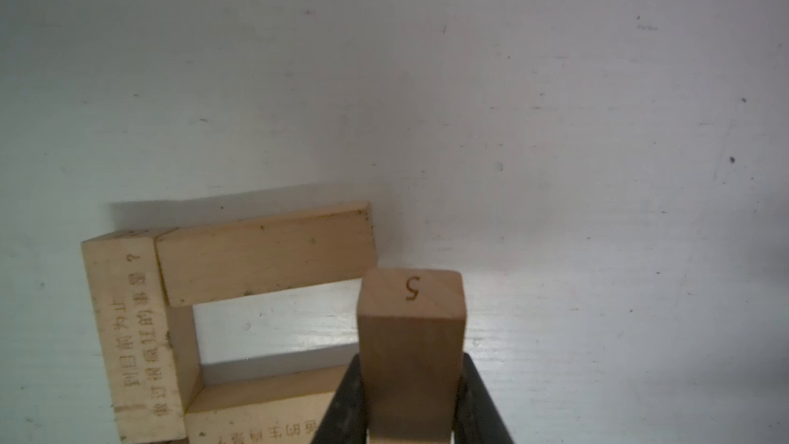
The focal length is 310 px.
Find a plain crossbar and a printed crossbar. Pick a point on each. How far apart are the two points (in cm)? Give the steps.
Plain crossbar: pixel (266, 251), depth ~ 11.2 cm
Printed crossbar: pixel (261, 419), depth ~ 12.1 cm
Offset in the image plane ~ 6.3 cm
Depth offset = 12.1 - 11.2 = 0.9 cm
Straight-line distance = sqrt(offset in the image plane**2 + depth offset**2) = sqrt(6.3**2 + 0.9**2) = 6.4 cm
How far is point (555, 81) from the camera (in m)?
0.12
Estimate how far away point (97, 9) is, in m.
0.11
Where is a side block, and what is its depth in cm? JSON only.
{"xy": [131, 333], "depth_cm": 11.2}
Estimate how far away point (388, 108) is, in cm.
12.1
